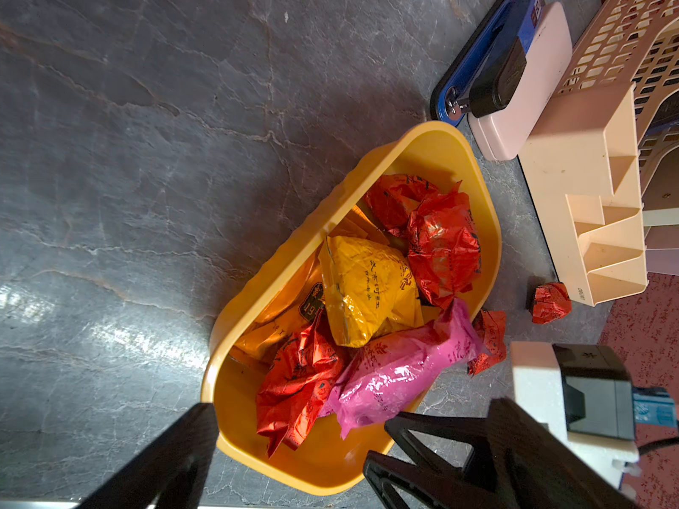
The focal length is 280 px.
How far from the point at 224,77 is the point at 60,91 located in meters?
0.080

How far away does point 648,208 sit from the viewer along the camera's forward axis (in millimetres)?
359

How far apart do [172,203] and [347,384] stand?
15.4 centimetres

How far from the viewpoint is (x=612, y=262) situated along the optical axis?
0.405m

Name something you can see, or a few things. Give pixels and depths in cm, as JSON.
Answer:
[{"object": "tray", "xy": [433, 132], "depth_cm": 19.2}]

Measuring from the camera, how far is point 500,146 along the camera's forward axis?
0.290 meters

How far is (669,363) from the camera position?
585 mm

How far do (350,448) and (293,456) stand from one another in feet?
0.172

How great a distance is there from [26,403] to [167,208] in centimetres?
12.2

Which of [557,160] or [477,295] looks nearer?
[477,295]

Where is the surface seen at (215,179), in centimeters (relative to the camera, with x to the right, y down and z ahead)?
(-8.0, -4.6, 18.9)

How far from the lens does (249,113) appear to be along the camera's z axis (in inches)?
7.55

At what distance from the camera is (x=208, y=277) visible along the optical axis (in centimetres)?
19.8

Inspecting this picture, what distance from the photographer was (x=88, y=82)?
0.500 ft

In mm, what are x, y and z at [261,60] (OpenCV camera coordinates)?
(-51, -119, 189)

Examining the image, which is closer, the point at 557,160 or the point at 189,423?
the point at 189,423

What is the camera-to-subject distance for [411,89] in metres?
0.252

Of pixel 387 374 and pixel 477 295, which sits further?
pixel 477 295
